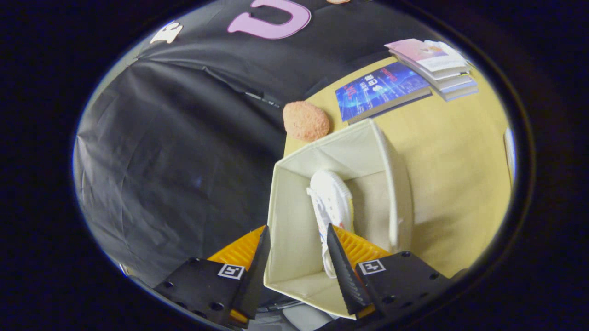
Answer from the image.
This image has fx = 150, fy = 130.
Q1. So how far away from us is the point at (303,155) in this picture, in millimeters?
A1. 233 millimeters.

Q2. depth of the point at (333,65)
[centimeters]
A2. 50.6 centimeters from the camera.

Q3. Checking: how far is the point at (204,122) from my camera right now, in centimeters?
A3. The depth is 54.2 centimeters.

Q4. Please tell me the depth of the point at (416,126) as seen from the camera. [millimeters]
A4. I'd estimate 237 millimeters.

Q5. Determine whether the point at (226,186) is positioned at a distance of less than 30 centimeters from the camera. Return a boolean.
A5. False

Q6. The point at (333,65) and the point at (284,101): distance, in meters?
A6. My estimate is 0.358 meters.

